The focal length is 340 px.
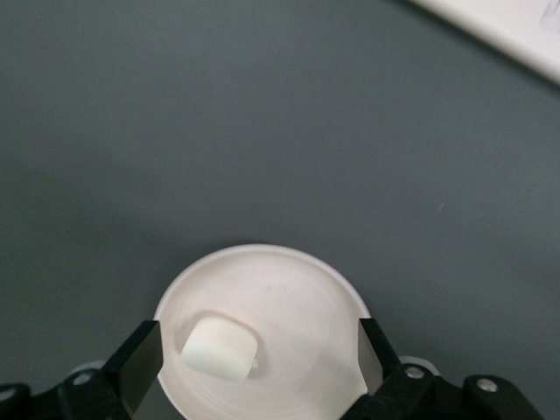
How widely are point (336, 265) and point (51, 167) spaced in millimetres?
278

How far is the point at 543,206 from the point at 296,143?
8.74 inches

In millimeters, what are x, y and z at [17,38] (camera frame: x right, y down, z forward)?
(-229, -152, 292)

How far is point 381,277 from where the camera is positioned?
1.020ft

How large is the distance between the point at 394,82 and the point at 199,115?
16.8 cm

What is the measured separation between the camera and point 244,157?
0.983 ft

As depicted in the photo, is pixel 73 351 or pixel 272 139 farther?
pixel 73 351

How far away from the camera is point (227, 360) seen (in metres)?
0.29

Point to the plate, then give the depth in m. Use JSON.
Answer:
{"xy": [297, 289], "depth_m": 0.312}

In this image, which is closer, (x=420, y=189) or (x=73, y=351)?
(x=420, y=189)

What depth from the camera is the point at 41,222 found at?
32.0cm

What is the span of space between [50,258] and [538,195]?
0.45m

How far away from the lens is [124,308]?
331mm

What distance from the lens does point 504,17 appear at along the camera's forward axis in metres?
0.26

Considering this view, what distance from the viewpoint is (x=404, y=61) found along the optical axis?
27.8 centimetres

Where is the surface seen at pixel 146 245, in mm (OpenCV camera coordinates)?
(-128, 30, 319)

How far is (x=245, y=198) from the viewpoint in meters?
0.31

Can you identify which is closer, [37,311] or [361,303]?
[361,303]
